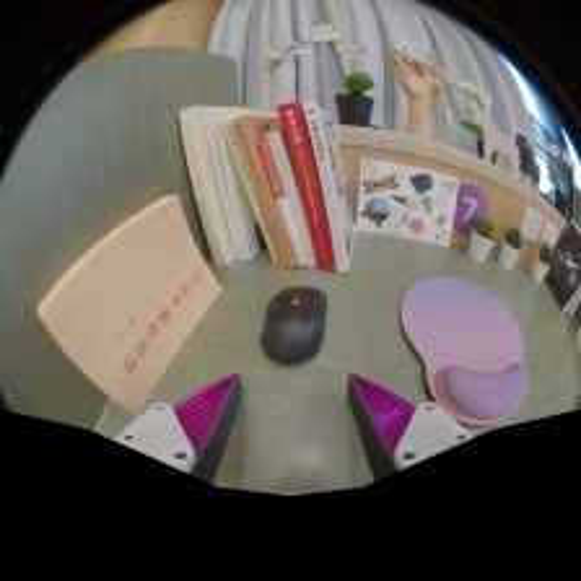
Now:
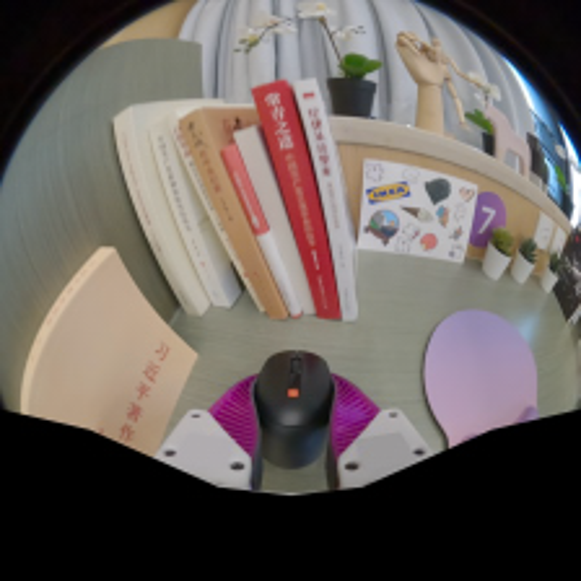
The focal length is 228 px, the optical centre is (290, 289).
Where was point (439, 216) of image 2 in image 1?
[424, 204]
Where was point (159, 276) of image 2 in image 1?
[199, 229]
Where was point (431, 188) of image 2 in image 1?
[416, 180]
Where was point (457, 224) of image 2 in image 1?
[441, 211]
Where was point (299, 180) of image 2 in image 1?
[305, 163]
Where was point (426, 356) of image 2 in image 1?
[404, 300]
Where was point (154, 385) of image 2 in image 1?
[185, 299]
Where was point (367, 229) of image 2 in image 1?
[363, 214]
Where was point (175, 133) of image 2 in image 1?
[226, 129]
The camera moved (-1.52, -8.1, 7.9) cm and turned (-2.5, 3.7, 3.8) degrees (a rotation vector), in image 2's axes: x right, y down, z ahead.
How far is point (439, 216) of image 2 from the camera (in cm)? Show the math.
Same point in image 1: (424, 204)
Lens distortion: too large to triangulate
Estimated depth ≈ 29.9 cm
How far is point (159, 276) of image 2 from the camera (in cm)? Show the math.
Same point in image 1: (199, 229)
Lens distortion: too large to triangulate
Estimated depth ≈ 24.4 cm
